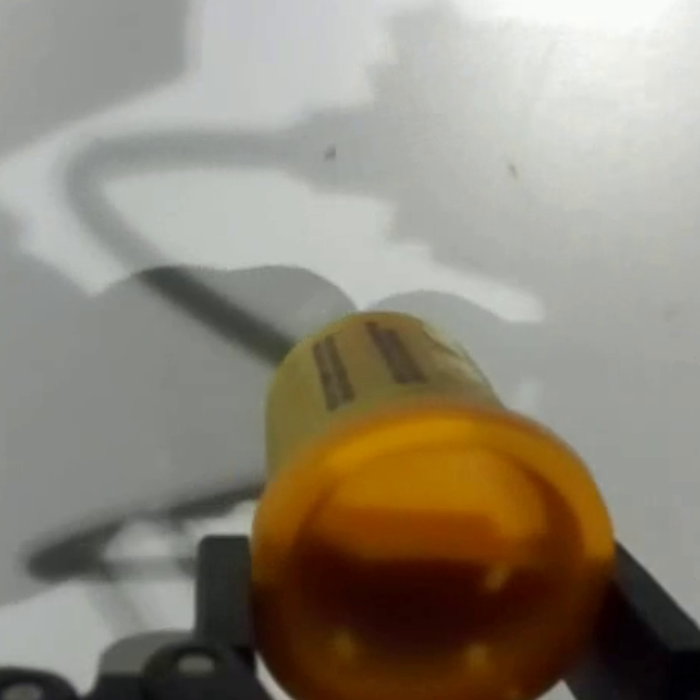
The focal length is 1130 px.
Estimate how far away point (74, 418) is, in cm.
23.8
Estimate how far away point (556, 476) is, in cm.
15.1
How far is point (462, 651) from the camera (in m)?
0.160
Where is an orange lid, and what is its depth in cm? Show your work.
Pixel: (430, 531)
Opposite edges: (254, 572), (612, 563)
Span in the image = √((612 − 254)² + (572 − 563)²) = 358 px
Actual span ≈ 4.8 cm
Distance = focal length × actual span / span in the image = 1130 × 4.8 / 358 = 15.2 cm
